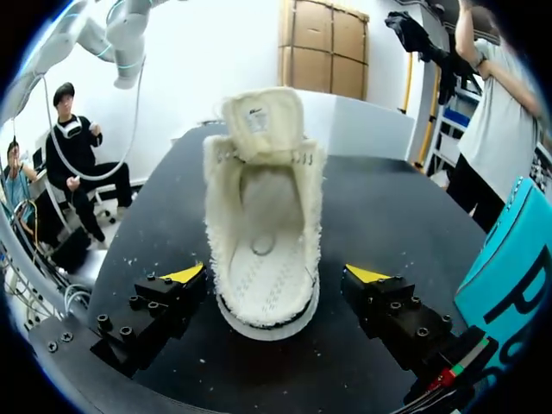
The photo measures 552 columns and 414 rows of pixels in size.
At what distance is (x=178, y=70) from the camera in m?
1.041

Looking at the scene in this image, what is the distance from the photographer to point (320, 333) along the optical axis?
0.109 m

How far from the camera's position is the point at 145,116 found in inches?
46.67

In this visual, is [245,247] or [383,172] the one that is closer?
[245,247]

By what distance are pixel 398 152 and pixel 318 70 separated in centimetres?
115.0

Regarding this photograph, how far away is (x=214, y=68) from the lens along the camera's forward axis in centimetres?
111.3

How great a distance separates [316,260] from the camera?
10.6 centimetres

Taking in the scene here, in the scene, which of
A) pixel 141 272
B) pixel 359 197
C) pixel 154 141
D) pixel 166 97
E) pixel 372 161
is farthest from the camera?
pixel 154 141

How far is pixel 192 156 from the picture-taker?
36.9cm

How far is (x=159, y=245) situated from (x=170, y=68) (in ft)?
5.313

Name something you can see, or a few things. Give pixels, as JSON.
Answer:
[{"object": "shoe", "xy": [263, 223]}]

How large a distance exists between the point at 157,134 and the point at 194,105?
1.445 feet

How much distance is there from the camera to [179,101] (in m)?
1.212

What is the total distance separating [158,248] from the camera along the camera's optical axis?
163mm

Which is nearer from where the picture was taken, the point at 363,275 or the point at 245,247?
the point at 363,275

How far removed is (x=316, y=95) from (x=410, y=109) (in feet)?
6.259

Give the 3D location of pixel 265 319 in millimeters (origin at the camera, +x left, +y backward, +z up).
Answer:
(5, -81, -60)

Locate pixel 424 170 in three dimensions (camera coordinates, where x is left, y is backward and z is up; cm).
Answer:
(-185.0, -166.6, 41.7)
